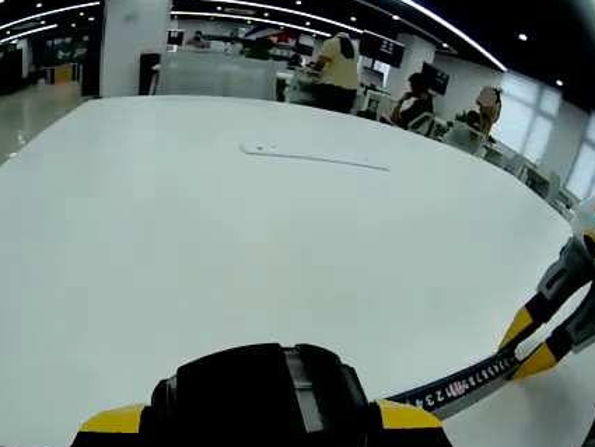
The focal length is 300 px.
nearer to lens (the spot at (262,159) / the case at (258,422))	the case at (258,422)
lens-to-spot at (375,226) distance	35.9 cm
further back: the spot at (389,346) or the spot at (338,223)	the spot at (338,223)
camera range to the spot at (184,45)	524.7 cm
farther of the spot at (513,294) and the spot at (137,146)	the spot at (137,146)
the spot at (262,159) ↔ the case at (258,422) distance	43.3 cm
